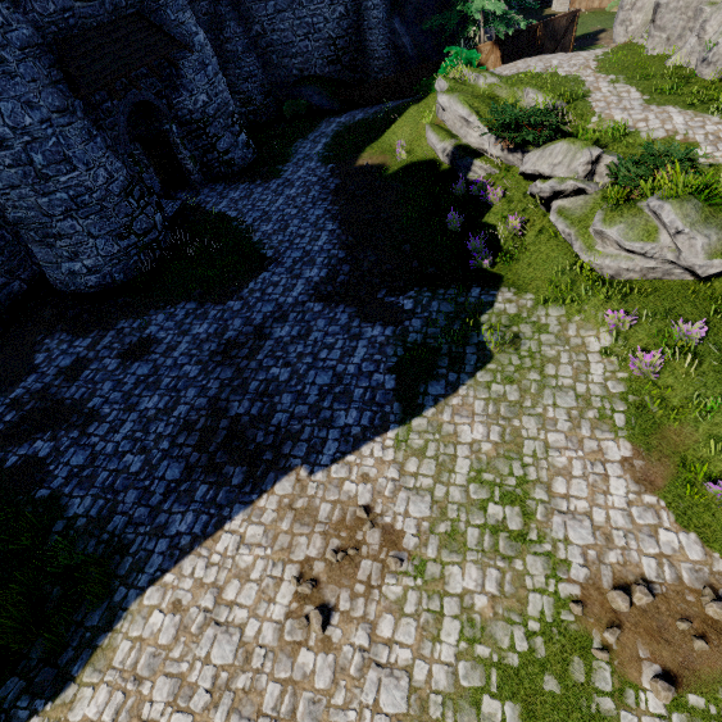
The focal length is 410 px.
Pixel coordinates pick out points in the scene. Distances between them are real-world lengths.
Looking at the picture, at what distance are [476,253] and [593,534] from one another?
8854 millimetres

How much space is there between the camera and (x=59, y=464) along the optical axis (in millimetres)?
10228

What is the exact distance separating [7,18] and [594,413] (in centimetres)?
1780

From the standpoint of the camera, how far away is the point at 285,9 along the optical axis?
2245 centimetres

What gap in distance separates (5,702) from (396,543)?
6796mm

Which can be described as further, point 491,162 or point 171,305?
point 491,162

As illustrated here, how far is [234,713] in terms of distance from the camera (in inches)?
247

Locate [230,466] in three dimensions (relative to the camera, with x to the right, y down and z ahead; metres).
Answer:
(-2.84, 2.27, 9.12)

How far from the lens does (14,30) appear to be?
1112 centimetres

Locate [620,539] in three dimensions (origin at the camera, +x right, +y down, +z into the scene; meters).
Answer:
(4.38, 2.99, 6.89)

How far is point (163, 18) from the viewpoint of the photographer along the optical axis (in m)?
16.1

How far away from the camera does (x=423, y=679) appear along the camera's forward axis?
617 cm

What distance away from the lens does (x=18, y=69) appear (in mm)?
11223

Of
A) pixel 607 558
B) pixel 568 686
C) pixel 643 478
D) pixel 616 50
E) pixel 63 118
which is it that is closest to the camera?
pixel 568 686

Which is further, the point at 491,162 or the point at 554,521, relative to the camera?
the point at 491,162

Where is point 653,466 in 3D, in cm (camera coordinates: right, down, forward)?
(546, 195, 756)

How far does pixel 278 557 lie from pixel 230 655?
5.06ft

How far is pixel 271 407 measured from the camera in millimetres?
9982

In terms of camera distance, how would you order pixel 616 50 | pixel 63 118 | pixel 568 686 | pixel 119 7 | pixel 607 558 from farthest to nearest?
1. pixel 616 50
2. pixel 119 7
3. pixel 63 118
4. pixel 607 558
5. pixel 568 686

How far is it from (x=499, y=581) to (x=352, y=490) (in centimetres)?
302

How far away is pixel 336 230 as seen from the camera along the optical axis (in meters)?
15.2

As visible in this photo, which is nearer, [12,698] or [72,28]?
[12,698]

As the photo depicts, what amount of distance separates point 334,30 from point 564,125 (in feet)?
57.5
